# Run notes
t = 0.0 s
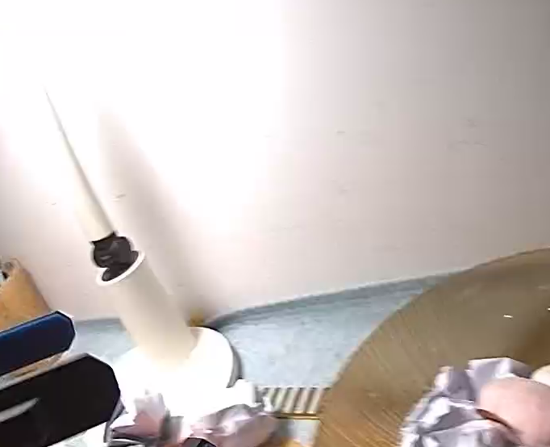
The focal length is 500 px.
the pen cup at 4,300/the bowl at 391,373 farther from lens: the pen cup
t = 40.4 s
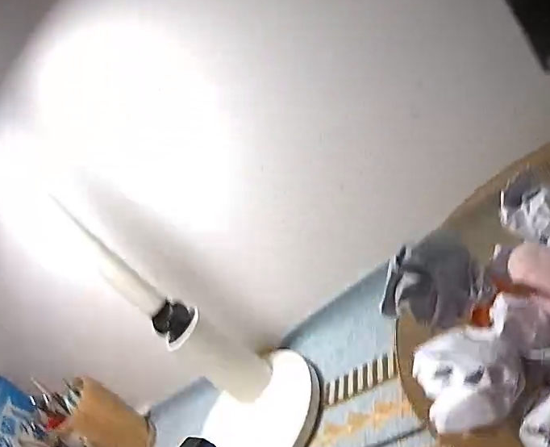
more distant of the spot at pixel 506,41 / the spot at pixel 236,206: the spot at pixel 236,206
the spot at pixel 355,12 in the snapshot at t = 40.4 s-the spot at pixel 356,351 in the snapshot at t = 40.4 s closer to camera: the spot at pixel 355,12 in the snapshot at t = 40.4 s
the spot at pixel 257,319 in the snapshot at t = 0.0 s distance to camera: 46.2 cm
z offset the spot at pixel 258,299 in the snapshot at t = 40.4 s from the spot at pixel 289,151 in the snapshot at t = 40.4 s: 8.8 cm
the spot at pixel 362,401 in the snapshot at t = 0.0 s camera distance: 26.7 cm
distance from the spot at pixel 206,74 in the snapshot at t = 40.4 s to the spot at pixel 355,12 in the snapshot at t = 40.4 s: 12.5 cm
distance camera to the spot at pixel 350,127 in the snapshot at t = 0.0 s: 34.2 cm
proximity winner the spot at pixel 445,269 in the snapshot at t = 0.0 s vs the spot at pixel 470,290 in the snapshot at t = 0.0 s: the spot at pixel 470,290 in the snapshot at t = 0.0 s
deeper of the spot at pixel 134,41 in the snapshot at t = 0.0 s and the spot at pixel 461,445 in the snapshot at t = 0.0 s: the spot at pixel 134,41 in the snapshot at t = 0.0 s
